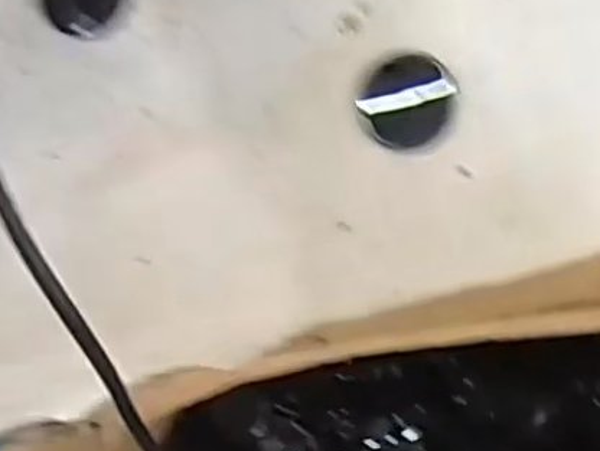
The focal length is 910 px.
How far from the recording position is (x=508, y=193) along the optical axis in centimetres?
36.0

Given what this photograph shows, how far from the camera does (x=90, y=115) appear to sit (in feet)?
1.272

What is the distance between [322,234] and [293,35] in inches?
3.17

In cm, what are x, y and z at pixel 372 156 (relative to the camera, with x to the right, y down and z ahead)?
(2.9, -2.7, 36.6)

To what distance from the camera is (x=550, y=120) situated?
1.176 feet

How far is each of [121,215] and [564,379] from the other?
0.324 m

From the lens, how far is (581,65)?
0.358 metres

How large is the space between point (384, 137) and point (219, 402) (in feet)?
0.840

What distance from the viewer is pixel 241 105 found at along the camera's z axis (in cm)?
37.8

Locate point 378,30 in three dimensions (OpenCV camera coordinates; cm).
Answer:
(3.2, -7.7, 37.2)

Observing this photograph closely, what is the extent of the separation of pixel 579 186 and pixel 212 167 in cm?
14.7

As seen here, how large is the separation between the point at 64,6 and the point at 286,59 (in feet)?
0.319

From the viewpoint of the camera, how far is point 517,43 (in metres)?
0.365

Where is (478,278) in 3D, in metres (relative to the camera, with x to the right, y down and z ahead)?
(0.072, 0.022, 0.364)

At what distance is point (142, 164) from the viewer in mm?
385

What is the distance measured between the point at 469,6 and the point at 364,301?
0.124 m

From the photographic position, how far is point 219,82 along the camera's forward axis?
381 mm

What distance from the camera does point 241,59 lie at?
0.379 meters
